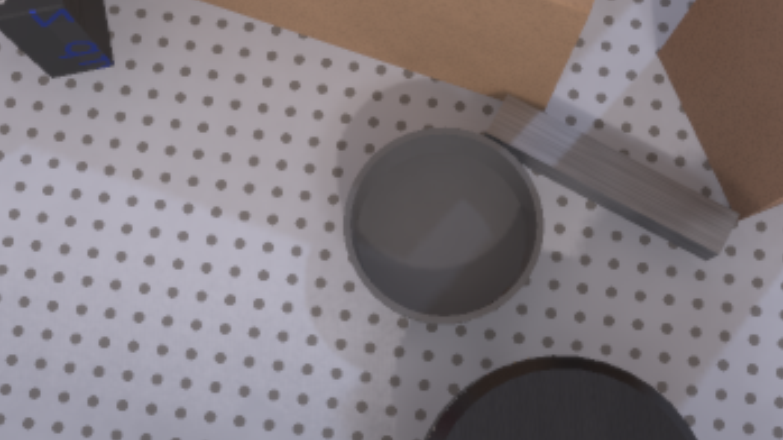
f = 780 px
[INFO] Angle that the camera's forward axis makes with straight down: 14°
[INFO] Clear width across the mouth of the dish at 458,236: 5.8 cm
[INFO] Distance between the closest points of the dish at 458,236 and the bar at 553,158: 0.5 cm
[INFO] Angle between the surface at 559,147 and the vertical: 90°
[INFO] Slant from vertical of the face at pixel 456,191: 90°
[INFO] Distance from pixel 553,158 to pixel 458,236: 4.0 cm
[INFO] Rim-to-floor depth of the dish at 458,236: 1.5 cm
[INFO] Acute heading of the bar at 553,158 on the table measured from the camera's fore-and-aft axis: 56°
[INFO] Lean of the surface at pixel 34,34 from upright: 0°
